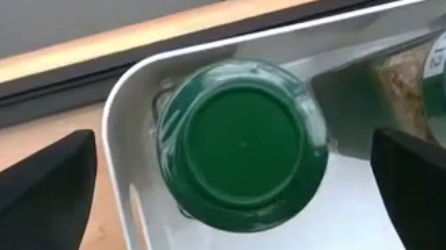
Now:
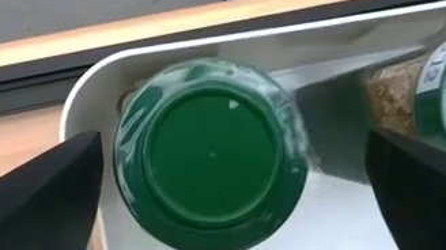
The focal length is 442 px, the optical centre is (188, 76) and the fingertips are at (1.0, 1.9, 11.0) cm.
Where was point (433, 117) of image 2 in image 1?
[439, 99]
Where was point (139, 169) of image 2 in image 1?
[181, 161]
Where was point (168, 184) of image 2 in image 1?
[207, 172]
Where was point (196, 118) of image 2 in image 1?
[227, 113]
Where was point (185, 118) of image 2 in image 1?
[218, 114]
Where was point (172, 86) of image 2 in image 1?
[204, 86]
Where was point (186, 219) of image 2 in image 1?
[224, 202]
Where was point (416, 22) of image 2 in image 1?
[422, 8]
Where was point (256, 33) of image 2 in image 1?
[272, 30]
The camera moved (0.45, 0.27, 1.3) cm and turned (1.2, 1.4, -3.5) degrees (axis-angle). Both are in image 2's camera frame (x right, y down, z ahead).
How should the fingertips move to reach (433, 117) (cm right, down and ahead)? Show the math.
Match in image 1: (439, 99)
Lens distortion: small
With the camera's turn undone = (439, 99) rotated by (-1.2, -1.4, 3.5) degrees = (423, 123)
Parallax in x = 423 - 433 = -10 px
Pixels from centre = 423 - 188 = 235 px
Depth = (focal length × move right - pixels from centre × move ahead) / parallax = (442 × 0.45 - 235 × 1.3) / (-10) = (198.9 - 305.5) / (-10) = -106.6 / (-10) = 10.7 cm
Right of the camera = (x - centre x) × depth / focal length = (433 - 188) × 10.7 / 442 = 5.9 cm
Down from the camera = (y - centre y) × depth / focal length = (117 - 76) × 10.7 / 442 = 1.0 cm
Offset = (right, down, depth) - fingertips = (5.9, 1.0, 10.7) - (1.0, 1.9, 11.0) = (4.9, -0.9, -0.3) cm
Would closing now pinch that exact spot? maybe
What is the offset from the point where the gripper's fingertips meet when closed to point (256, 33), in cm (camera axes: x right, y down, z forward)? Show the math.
Match in image 1: (272, 30)
Lens distortion: small, but the parallax is too slight for a reliable depth
Estimated depth ≈ 13.4 cm
Right of the camera = (x - centre x) × depth / focal length = (256 - 188) × 13.4 / 442 = 2.1 cm
Down from the camera = (y - centre y) × depth / focal length = (33 - 76) × 13.4 / 442 = -1.3 cm
Offset = (right, down, depth) - fingertips = (2.1, -1.3, 13.4) - (1.0, 1.9, 11.0) = (1.1, -3.2, 2.4) cm
Would closing now pinch that exact spot? no
